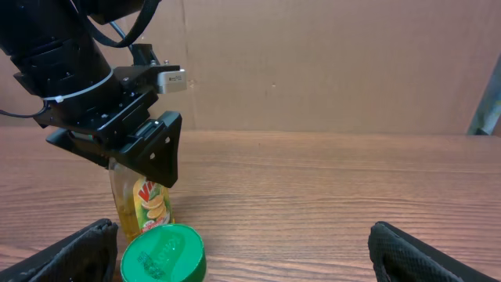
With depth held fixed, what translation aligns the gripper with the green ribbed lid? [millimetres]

The sideways and vertical offset from the gripper's axis to the green ribbed lid is 69 millimeters to the left and 101 millimeters down.

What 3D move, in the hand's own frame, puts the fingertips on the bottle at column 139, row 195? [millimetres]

Using the gripper's own axes, the move from the fingertips to the bottle at column 139, row 195 is 116 millimeters to the left, 94 millimeters down and 148 millimeters forward.

